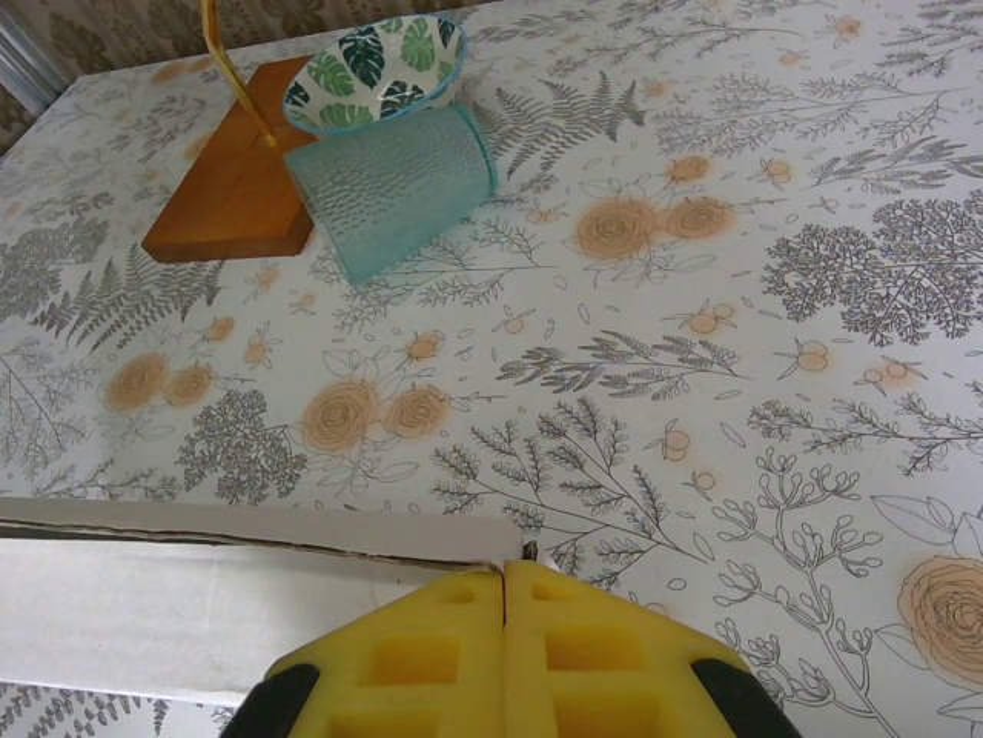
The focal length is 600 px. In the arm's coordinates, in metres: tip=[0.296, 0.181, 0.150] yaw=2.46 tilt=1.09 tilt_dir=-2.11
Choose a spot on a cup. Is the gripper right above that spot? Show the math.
Cup: at (392, 188)
Where the gripper would land: (614, 706)
Gap right in the image ≈ -0.074 m
Gap up in the image ≈ 0.225 m
Image right, in the arm's axes = (cos(yaw), sin(yaw)) = (cos(2.46), sin(2.46)) = (-0.777, 0.630)
Image up, in the arm's axes = (-sin(yaw), cos(yaw)) = (-0.630, -0.777)
Move = gap right × image right + gap up × image up = -0.074 × (-0.777, 0.630) + 0.225 × (-0.630, -0.777) = (-0.084, -0.221) m
Target = tip + move = (0.296, 0.181) + (-0.084, -0.221) = (0.212, -0.040) m
Distance to move = √((-0.084)² + (-0.221)²) = 0.236 m
Lined up (within 0.02 m)? 0.236 ≥ 0.02, so no
